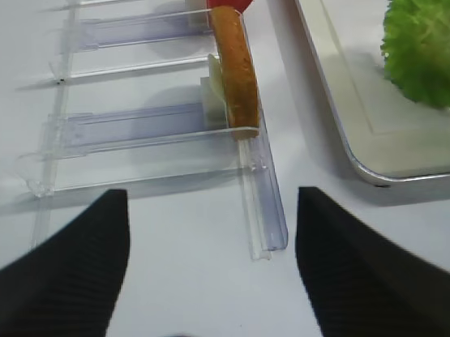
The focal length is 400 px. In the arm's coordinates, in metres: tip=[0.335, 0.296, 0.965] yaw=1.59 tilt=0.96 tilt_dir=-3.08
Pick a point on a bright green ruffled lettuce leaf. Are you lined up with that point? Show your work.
Bright green ruffled lettuce leaf: at (424, 49)
Spot straight below the gripper: (225, 311)
Error right in the picture: about 0.170 m
Error up in the picture: about 0.187 m
Picture right, in the arm's axes = (cos(yaw), sin(yaw)) = (cos(1.59), sin(1.59)) = (-0.019, 1.000)
Picture up, in the arm's axes = (-sin(yaw), cos(yaw)) = (-1.000, -0.019)
Move = error right * picture right + error up * picture up = 0.170 * (-0.019, 1.000) + 0.187 * (-1.000, -0.019) = (-0.190, 0.166) m
Target = tip + move = (0.335, 0.296) + (-0.190, 0.166) = (0.145, 0.462) m
Distance to move = sqrt((-0.190)^2 + 0.166^2) = 0.252 m
Lined up (within 0.02 m)? 0.252 >= 0.02, so no
